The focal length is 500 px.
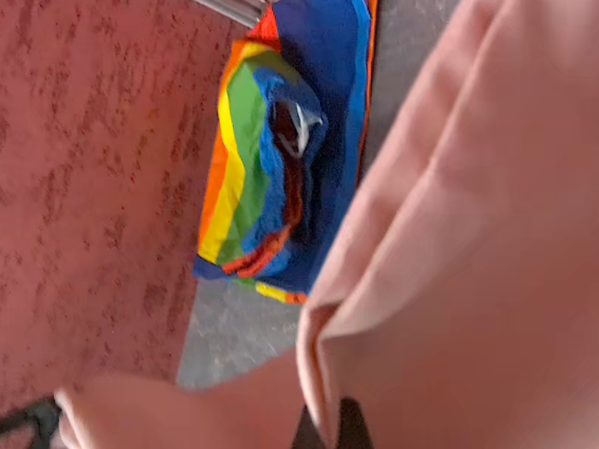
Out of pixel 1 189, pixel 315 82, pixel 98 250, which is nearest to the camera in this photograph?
pixel 315 82

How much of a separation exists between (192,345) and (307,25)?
410 mm

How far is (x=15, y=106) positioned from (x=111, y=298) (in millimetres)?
260

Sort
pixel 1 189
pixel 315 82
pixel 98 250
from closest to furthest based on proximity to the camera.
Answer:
pixel 315 82 → pixel 1 189 → pixel 98 250

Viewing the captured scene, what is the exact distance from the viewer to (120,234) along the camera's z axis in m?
0.692

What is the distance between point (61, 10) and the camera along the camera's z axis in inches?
23.93

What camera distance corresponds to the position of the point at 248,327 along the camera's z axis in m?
0.586

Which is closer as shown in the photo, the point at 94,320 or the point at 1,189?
the point at 1,189

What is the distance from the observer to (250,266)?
540mm

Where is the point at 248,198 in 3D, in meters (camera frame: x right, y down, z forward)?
(-0.055, -0.030, 0.553)

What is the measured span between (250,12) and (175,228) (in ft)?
1.049

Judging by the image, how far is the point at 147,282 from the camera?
72.4 cm

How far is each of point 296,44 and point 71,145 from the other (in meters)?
0.315

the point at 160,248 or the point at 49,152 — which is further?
the point at 160,248

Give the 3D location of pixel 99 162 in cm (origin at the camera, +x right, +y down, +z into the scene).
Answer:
(-26.1, -8.0, 66.4)

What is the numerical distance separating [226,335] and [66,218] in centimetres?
24.8

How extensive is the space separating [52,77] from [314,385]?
638mm

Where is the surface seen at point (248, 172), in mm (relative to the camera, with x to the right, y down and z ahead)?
(-55, -57, 554)

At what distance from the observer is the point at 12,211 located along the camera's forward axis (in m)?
0.615

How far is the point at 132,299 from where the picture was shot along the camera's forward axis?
0.716m

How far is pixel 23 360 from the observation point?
64.9cm

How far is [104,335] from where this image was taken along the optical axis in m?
0.701
